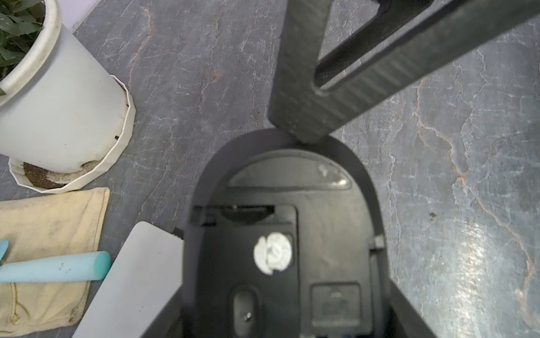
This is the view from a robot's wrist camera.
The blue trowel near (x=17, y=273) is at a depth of 11.3 inches.
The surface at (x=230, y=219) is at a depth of 2.9 inches.
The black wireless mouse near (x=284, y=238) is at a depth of 2.8 inches.
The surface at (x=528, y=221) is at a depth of 9.5 inches.
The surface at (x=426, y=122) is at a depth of 11.4 inches.
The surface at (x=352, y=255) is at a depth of 2.8 inches.
